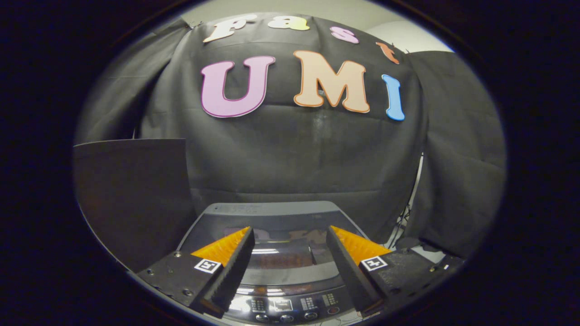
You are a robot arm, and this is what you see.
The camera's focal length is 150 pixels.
From where this photo was taken, how far away is the surface at x=309, y=154? A rough figure will do.
49 centimeters
How far away does the surface at x=410, y=154 sit from the point where this was shot? A rough figure will do.
60 centimeters
Which object lies further away from the lens, the surface at x=208, y=117 or the surface at x=223, y=261?
the surface at x=208, y=117
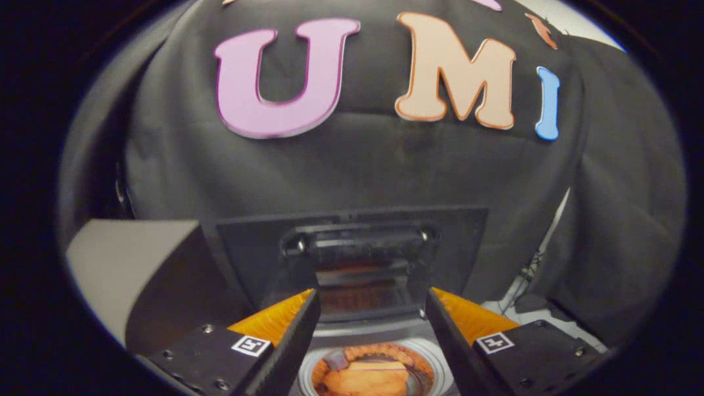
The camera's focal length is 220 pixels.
From where this photo was taken, how far away is the surface at x=302, y=88? A rough figure will do.
36 centimeters
How far away does the surface at x=529, y=208 sit from the point where this was shot? A rough figure will do.
53 centimeters
Which object lies further away from the lens, the surface at x=423, y=82 or the surface at x=534, y=210?
the surface at x=534, y=210
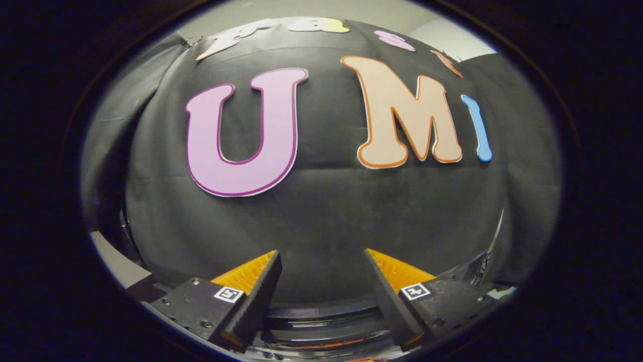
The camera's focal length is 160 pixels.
From where this photo was taken, how far away is the surface at x=246, y=206? A rough figure will do.
30 centimeters
How far away does the small square marker located at x=228, y=294 sit from the point where this was shot? A rough figure will do.
6 centimeters
